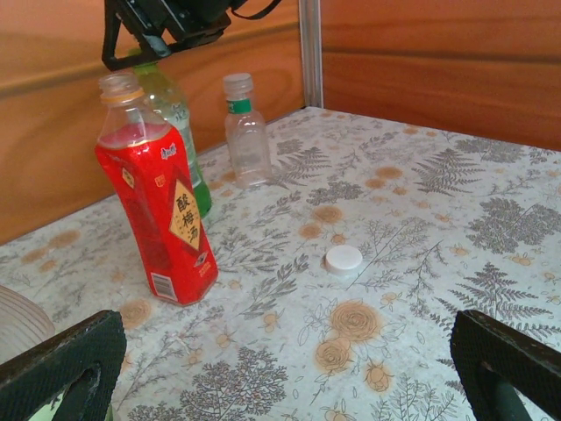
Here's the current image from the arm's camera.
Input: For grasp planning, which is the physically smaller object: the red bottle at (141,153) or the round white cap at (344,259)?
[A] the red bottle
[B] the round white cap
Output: B
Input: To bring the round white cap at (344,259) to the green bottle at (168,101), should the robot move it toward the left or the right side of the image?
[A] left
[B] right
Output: A
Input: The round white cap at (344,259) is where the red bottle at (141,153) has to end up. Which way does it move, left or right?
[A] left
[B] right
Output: B
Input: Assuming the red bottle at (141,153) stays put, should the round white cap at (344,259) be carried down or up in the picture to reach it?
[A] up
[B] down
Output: A
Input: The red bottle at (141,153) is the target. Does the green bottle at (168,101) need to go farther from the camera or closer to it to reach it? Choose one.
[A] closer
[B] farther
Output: A
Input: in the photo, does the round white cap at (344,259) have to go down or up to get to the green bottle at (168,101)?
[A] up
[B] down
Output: A
